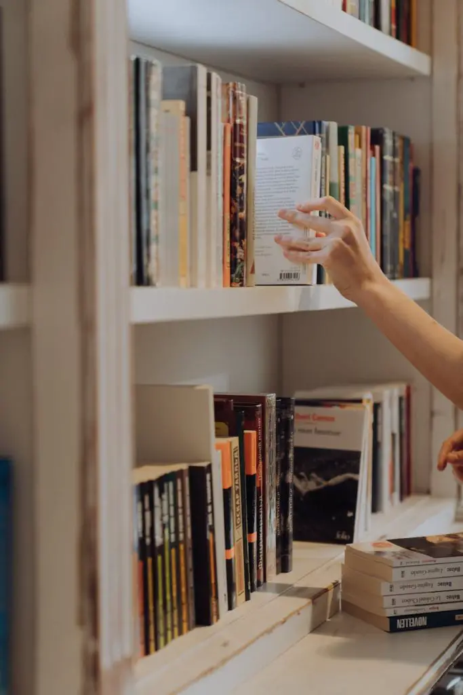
the slanted book located at (x=279, y=193) depth value: 2.01 metres.
d(the white book located at (x=196, y=110), the black book cover located at (x=142, y=168)): 0.14 metres.
d(the slanted book located at (x=279, y=193), the book spine located at (x=131, y=168)): 0.45 metres.
camera-to-black book cover located at (x=142, y=168) distance: 1.61 metres.
the white book located at (x=196, y=110) distance from lens: 1.72 metres.
3D dist the spot at pixel (x=30, y=63) to the spot at pixel (x=283, y=108): 1.13 metres.
camera-to-spot at pixel (x=283, y=108) distance: 2.56 metres.
the spot at pixel (x=22, y=343) distance to camera: 1.48 metres.
